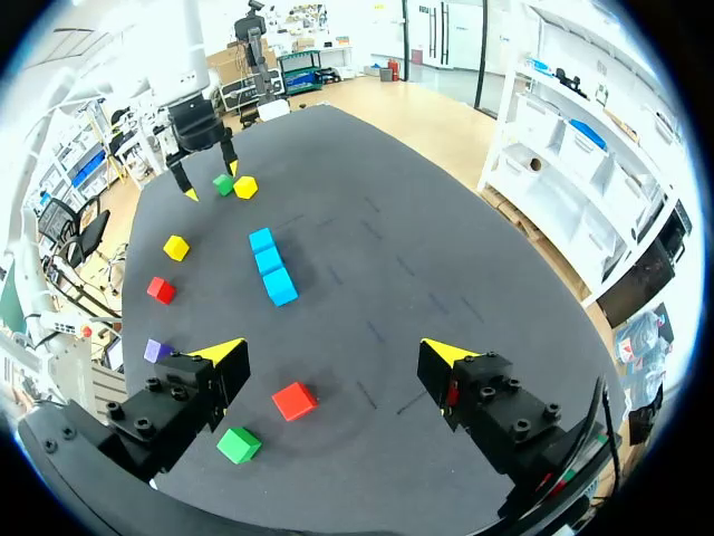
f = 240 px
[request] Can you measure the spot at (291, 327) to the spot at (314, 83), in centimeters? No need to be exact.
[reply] Looks like 440 centimeters.
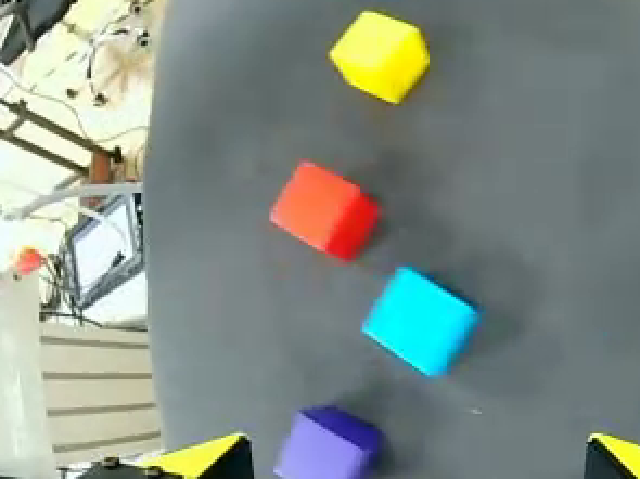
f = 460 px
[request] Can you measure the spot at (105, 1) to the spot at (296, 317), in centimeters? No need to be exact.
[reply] Looks like 258 centimeters.
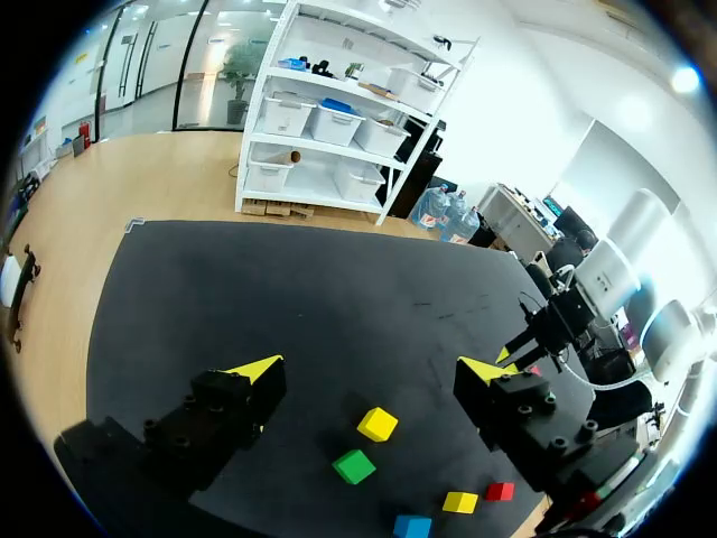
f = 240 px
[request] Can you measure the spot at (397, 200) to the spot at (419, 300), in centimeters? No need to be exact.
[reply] Looks like 169 centimeters.
